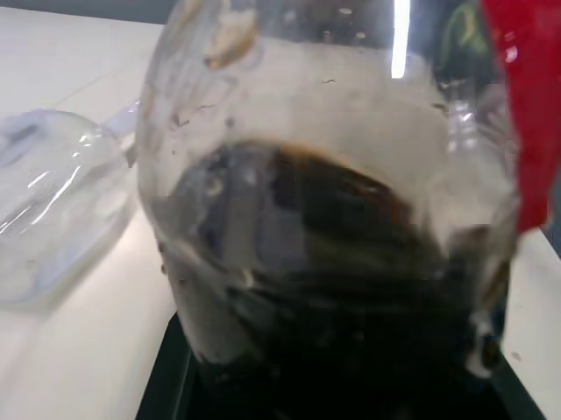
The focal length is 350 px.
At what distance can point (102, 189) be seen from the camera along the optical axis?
0.654 feet

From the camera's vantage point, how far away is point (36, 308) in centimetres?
15.2

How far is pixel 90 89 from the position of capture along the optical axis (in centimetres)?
31.3

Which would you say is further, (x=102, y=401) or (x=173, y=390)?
(x=102, y=401)

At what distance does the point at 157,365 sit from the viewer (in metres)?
0.062

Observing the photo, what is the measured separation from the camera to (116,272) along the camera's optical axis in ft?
0.551

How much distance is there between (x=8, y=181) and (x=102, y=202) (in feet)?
0.209

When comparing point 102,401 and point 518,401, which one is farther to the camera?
point 102,401

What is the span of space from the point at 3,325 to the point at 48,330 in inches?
0.79

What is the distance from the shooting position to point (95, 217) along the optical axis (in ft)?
0.612

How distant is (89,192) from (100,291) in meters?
0.068

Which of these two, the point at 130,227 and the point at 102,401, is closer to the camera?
the point at 102,401

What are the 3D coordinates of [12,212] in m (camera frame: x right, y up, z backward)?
(-0.148, 0.000, -0.187)

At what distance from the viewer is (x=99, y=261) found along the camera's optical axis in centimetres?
17.2

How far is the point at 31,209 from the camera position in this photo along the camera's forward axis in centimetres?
18.7

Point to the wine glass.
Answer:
(53, 211)

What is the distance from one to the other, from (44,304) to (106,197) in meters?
0.067

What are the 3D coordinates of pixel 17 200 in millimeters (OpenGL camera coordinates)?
(-149, 7, -192)
